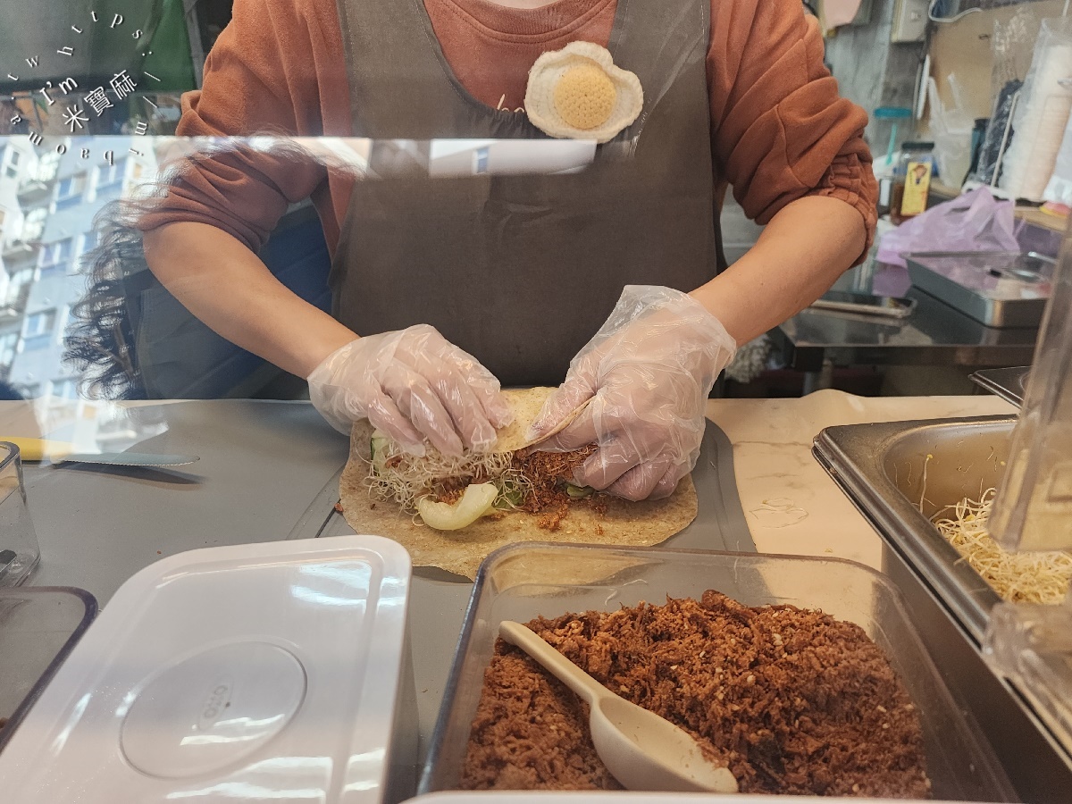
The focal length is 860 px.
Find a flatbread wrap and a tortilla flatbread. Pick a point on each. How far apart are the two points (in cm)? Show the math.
Flatbread wrap: pixel (514, 494), depth ≈ 58.9 cm
Tortilla flatbread: pixel (513, 523), depth ≈ 57.1 cm
Gap across the image ≈ 1.7 cm
Depth gap = 58.9 - 57.1 = 1.8 cm
Total distance = √(gap across the image² + depth gap²) = √(1.7² + 1.8²) = 2.5 cm
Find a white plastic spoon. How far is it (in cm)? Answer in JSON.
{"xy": [629, 729], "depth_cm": 35.8}
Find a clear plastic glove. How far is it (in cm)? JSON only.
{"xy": [640, 392], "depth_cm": 55.7}
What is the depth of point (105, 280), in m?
0.514
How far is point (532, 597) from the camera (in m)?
0.428
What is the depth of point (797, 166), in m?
0.614
